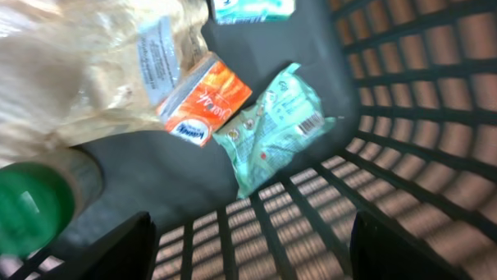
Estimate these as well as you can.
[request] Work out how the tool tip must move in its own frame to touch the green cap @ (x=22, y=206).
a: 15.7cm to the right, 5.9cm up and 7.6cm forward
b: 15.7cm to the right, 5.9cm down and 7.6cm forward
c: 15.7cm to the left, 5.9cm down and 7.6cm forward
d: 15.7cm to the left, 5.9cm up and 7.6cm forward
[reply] c
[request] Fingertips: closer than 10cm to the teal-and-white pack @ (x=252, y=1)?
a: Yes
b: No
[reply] b
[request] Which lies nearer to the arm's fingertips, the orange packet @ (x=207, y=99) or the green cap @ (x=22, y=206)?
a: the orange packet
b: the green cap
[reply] a
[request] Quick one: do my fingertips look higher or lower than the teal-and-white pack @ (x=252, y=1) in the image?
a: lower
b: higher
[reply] a
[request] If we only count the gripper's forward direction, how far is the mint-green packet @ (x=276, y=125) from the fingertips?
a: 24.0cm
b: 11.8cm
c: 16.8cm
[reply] c
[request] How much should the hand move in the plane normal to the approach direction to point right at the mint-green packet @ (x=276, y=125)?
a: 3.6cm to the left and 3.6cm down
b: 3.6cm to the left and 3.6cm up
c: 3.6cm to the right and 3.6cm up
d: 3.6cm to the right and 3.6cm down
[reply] d
